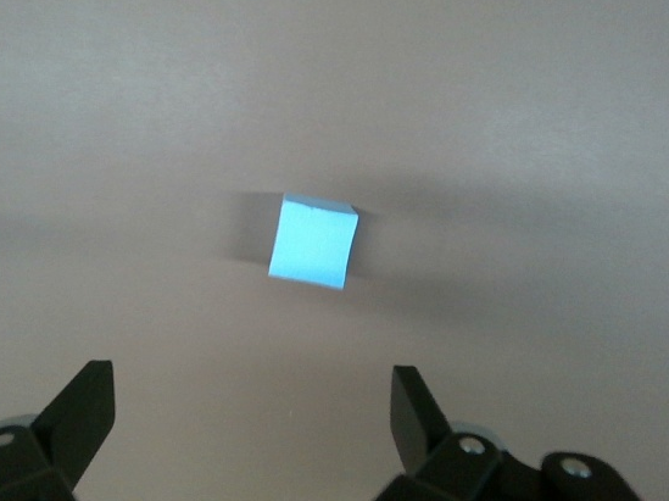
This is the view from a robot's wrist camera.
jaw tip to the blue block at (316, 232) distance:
20.8 cm
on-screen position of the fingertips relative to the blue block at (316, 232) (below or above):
below
